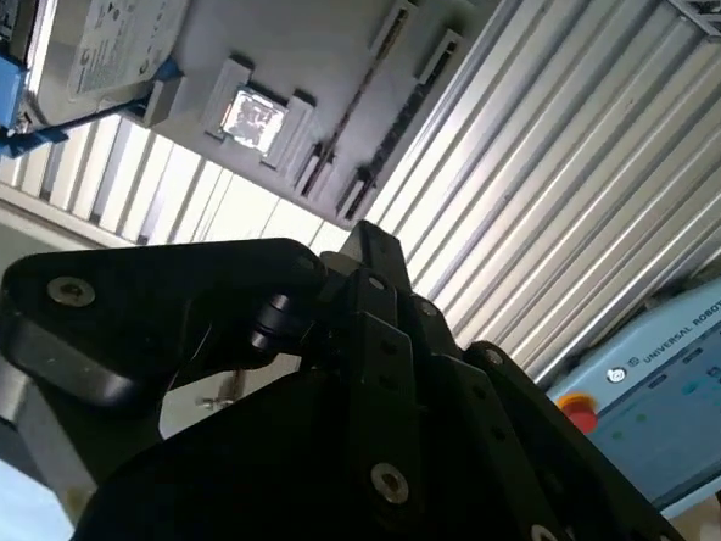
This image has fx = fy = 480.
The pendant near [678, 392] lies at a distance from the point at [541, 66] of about 12.3 inches.
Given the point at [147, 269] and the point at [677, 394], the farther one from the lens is the point at [677, 394].
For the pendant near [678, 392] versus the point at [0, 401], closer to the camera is the point at [0, 401].
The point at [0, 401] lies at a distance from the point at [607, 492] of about 4.0 inches.
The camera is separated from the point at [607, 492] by 3.4 inches.
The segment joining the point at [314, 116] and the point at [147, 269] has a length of 10.6 inches.
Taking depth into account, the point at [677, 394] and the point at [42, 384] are 19.7 inches apart.
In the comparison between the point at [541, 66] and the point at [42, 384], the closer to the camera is the point at [42, 384].
